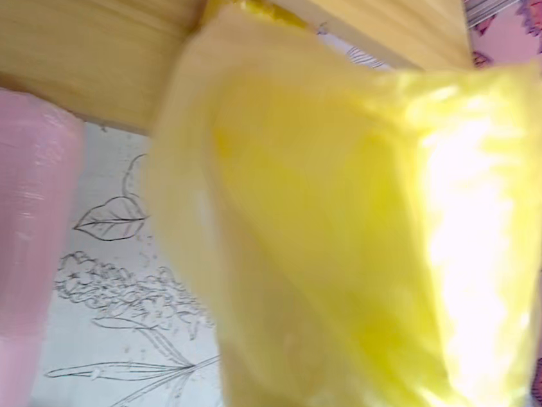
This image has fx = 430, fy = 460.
Estimate depth: pixel (49, 366).
=> around 11 inches
How far do you reckon pixel (123, 12) is from pixel (49, 366)?
=> around 8 inches
Work out how far pixel (50, 331) is from pixel (331, 26).
=> around 8 inches
I'd like the distance from the camera to pixel (119, 265).
=> around 12 inches
I'm trying to figure out if pixel (331, 26) or pixel (123, 12) is closer to the camera. Which?
=> pixel (331, 26)
Give me the depth of pixel (174, 357).
=> around 12 inches
Under 6 inches from the camera, pixel (113, 341)? (yes/no)
=> no
How far is pixel (50, 331) from where the picture was taken?
=> around 11 inches
